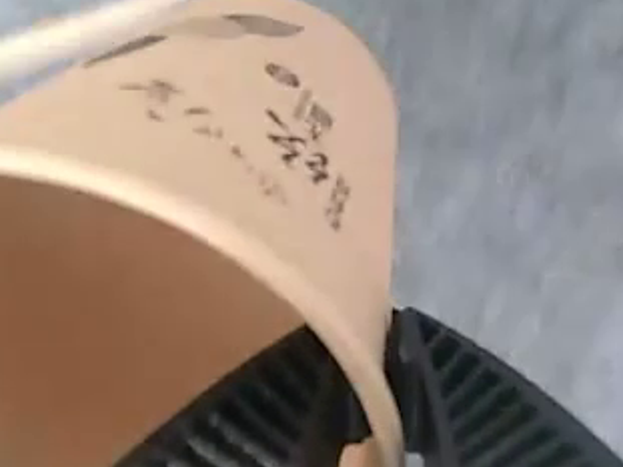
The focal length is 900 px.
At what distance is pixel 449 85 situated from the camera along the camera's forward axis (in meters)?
0.272

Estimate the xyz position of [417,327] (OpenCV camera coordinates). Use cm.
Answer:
(1.5, 1.4, 13.1)

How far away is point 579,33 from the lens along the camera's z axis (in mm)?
271

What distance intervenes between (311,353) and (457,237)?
161 mm

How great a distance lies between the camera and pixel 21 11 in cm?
26.8

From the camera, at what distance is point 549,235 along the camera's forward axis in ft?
0.914

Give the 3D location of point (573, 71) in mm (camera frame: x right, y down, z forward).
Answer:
(81, -51, 272)

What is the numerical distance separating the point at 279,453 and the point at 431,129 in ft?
0.597

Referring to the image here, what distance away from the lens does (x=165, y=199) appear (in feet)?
0.335

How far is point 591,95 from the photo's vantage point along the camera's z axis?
273mm

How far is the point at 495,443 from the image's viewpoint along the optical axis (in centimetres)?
10.4

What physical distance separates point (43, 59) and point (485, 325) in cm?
15.2

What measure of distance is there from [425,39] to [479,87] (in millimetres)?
22

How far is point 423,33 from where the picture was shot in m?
0.270

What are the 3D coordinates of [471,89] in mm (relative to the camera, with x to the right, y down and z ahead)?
(49, -44, 272)

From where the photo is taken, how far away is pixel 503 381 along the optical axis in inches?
4.54
